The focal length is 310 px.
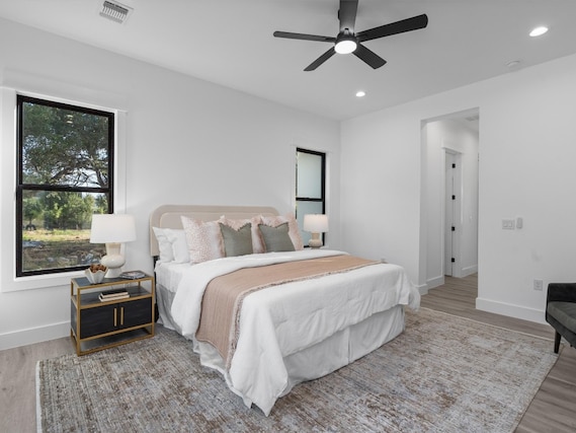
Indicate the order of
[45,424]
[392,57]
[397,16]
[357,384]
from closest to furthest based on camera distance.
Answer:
[45,424] → [357,384] → [397,16] → [392,57]

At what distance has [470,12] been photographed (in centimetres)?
263

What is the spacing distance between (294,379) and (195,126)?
3082 millimetres

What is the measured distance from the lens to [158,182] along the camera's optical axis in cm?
356

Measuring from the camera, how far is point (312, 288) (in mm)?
2287

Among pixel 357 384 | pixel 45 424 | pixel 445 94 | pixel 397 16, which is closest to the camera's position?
pixel 45 424

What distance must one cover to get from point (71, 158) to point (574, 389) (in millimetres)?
4585

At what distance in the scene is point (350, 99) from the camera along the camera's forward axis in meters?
4.70

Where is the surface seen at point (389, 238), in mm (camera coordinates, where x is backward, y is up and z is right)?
(-5080, -357, 1614)

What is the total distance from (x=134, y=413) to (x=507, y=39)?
4325mm

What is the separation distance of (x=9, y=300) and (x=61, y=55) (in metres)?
2.32

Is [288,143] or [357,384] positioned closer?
[357,384]

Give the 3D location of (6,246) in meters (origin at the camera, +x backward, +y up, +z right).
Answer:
(-2.65, -0.27, -2.48)

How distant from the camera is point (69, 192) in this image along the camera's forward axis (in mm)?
3012

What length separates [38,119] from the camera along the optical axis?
113 inches

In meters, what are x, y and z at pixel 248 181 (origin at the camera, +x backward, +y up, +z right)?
(-4.47, 0.51, -0.57)

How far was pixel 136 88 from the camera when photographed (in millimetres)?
3392

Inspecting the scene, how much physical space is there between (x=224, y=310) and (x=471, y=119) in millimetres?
5645

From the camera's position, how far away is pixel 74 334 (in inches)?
109

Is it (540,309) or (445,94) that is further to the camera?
(445,94)

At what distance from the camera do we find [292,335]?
81.3 inches

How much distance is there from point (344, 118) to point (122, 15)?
3.85 metres

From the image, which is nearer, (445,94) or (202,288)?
(202,288)
